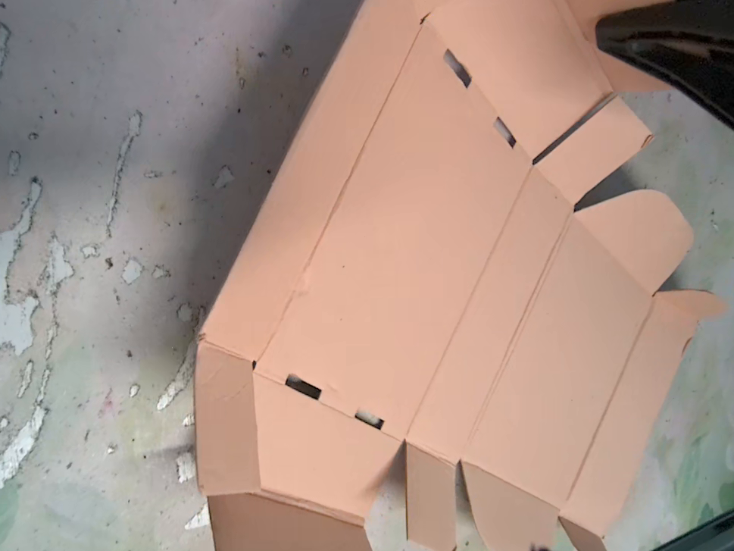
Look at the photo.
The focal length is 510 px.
**Question:** Which object, pixel (270, 499) or pixel (606, 107), has more distance to the camera?
**Answer:** Pixel (606, 107).

**Question:** Range to pixel (470, 402)? A rough figure will do.
**Answer:** 27 centimetres.

**Question:** Camera-to-pixel (284, 505) range? A rough figure will do.
**Answer:** 22 centimetres.

**Question:** From the camera's point of view, is pixel (563, 186) more than 10 centimetres away?
**Answer:** Yes.

**Question:** does pixel (23, 11) exceed 7 centimetres in distance from the camera
**Answer:** Yes.

**Question:** What is the distance between the camera and pixel (196, 260)? A rough figure will do.
**Answer:** 19 centimetres.

**Question:** How far do you reckon pixel (23, 11) is from pixel (284, 505)? A rough figure will do.
**Answer:** 20 centimetres.

